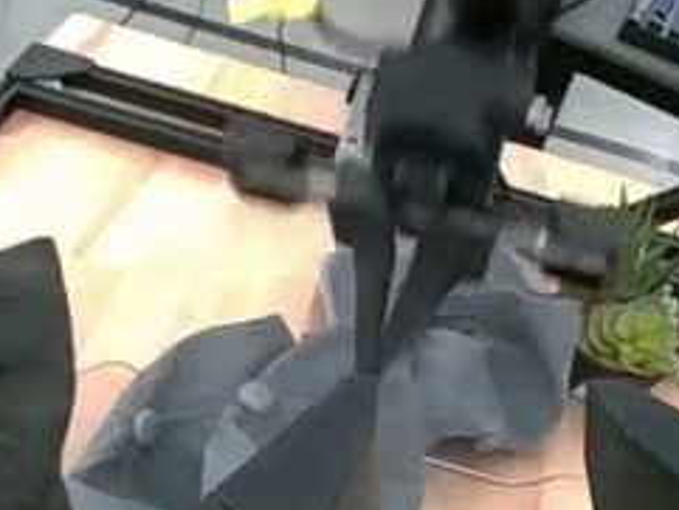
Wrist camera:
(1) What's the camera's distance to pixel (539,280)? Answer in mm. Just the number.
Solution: 668
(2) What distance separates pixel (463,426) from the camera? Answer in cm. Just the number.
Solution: 60.0
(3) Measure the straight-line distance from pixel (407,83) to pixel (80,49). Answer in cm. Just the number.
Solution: 62.2
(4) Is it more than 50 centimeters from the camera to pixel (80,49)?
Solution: yes
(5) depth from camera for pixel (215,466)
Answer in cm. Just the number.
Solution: 38.3
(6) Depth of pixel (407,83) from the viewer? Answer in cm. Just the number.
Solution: 37.2
